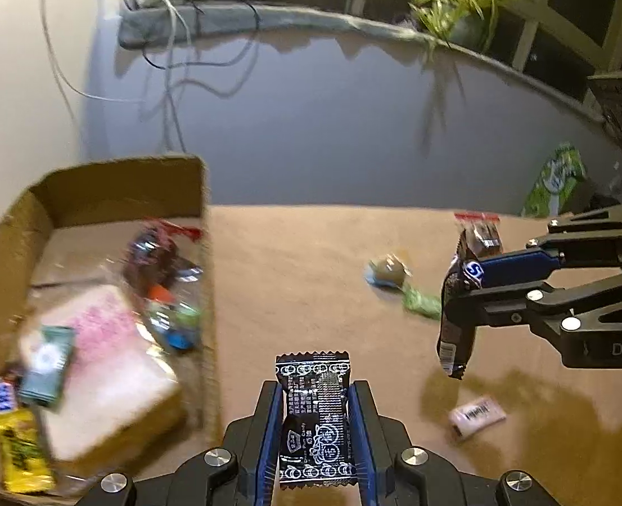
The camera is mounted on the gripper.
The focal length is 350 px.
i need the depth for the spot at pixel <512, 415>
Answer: 20.2 centimeters
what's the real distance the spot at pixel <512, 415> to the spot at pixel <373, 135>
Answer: 65.9 centimeters
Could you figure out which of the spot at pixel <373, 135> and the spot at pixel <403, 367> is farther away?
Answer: the spot at pixel <373, 135>
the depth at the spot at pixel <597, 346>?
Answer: 8.5 centimeters
